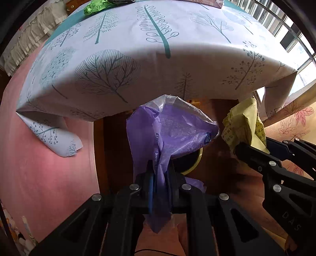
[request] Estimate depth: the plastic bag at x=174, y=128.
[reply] About 11 cm.
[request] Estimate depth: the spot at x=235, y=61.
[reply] About 12 cm.
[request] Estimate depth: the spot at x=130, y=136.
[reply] About 10 cm.
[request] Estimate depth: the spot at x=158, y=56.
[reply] About 12 cm.
